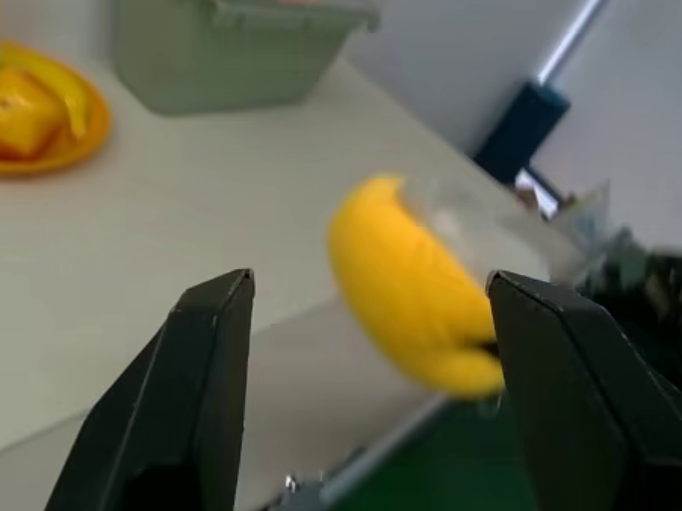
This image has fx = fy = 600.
The surface at (x=8, y=443) is at a depth of 0.316 m.
Relative to the camera, the surface at (x=564, y=354) sits at a depth of 0.076 m.
The depth of the surface at (x=192, y=365) is 0.069 m.
The range from the camera to the surface at (x=229, y=324) is 0.081 m.
The 3D distance between the surface at (x=8, y=443) and the surface at (x=229, y=324) comes to 0.304 m.
The surface at (x=6, y=97) appears at a camera distance of 0.428 m.
